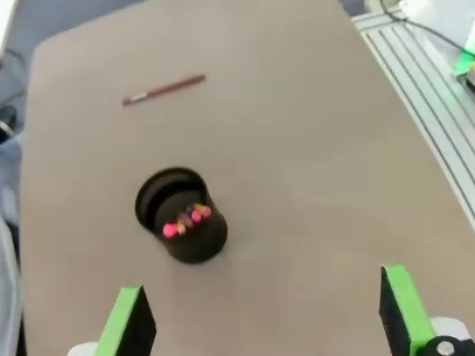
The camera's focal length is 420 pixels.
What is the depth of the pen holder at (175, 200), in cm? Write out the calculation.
Physical span ≈ 12.2 cm
Edges: (149, 178), (219, 251)
Span in pixels = √((219 − 149)² + (251 − 178)²) = 101 px
Depth = focal length × physical span ÷ span in pixels = 420 × 12.2 ÷ 101 = 50.7 cm
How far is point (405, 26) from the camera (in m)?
0.856
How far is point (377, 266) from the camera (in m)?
0.478
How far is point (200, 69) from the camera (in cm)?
67.3
